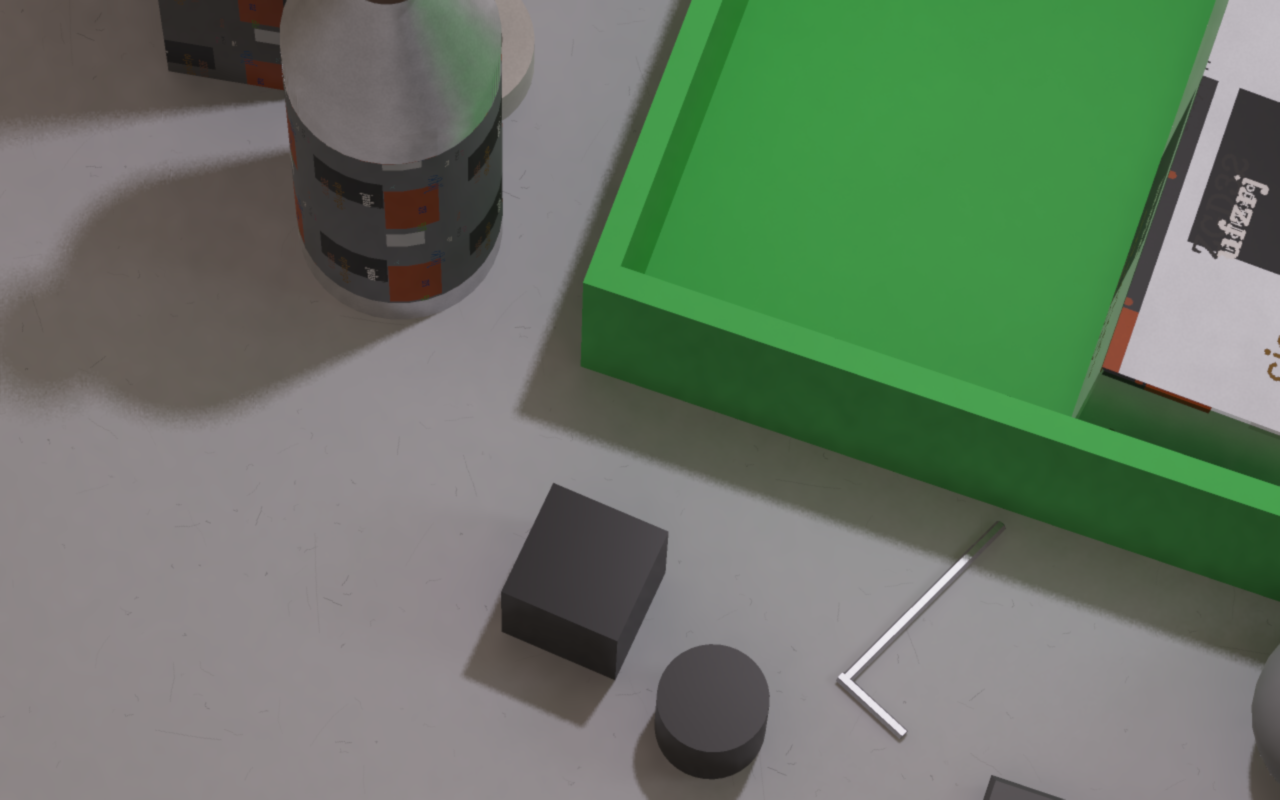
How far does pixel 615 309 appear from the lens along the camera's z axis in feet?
5.795

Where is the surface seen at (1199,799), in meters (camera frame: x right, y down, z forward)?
(0.183, 0.131, 1.775)

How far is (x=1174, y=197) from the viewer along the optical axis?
5.781 feet

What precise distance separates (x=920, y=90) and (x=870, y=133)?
0.078 ft

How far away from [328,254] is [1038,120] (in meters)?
0.251

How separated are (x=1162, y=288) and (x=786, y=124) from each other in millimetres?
168

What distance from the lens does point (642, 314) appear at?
5.781ft

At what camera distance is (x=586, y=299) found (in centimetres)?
176.7

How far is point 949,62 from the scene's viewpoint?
6.116 ft

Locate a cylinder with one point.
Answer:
[711,711]

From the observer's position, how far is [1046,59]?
1865mm

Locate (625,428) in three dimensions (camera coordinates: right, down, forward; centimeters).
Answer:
(-0.5, 1.0, 181.7)

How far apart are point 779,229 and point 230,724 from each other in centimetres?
25.2

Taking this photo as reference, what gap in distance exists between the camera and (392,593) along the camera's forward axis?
1.795 metres

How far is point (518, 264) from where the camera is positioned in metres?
1.837
